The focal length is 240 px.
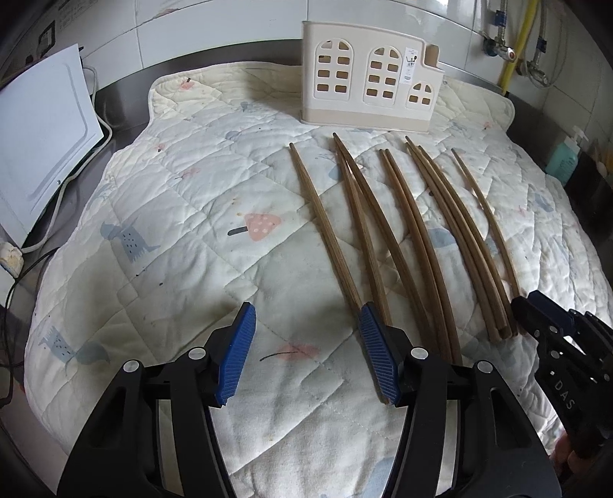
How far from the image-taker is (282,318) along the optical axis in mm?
130

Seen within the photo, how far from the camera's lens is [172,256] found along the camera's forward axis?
151mm

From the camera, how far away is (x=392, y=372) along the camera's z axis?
70 mm

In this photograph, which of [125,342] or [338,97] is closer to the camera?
[125,342]

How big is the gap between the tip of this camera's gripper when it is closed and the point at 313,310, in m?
0.005

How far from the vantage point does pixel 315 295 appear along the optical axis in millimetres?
139

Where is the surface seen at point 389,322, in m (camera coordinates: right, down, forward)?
(0.047, 0.043, 0.126)

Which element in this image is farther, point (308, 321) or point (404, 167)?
point (404, 167)

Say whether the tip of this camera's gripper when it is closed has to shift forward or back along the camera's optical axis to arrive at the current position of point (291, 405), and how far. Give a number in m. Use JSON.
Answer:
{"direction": "back", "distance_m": 0.030}

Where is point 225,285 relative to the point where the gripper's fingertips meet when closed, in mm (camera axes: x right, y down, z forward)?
(-52, -11, 10)

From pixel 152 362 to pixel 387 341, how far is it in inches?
5.11

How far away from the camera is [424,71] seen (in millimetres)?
212

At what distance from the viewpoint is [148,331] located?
0.384 ft

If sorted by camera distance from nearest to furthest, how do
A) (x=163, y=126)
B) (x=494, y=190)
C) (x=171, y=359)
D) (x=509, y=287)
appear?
(x=171, y=359)
(x=509, y=287)
(x=494, y=190)
(x=163, y=126)

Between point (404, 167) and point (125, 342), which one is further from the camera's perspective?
point (404, 167)

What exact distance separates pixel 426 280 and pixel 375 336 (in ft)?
0.235

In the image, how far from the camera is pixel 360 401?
4.02 inches

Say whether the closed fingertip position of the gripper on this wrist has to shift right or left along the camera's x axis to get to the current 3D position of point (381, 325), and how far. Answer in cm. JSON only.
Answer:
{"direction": "right", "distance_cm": 3.2}

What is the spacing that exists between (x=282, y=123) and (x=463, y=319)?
294 mm

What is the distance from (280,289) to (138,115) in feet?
1.645

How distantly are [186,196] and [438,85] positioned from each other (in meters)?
0.341

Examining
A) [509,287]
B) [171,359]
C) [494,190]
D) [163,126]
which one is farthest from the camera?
[163,126]

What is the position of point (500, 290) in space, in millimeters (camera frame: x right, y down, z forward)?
(146, 33, 134)

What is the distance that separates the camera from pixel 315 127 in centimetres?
27.3

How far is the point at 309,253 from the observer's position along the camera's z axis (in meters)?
0.156

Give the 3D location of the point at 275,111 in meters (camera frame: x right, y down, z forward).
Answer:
(-0.049, -0.203, 0.307)

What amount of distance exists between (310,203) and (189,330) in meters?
0.127
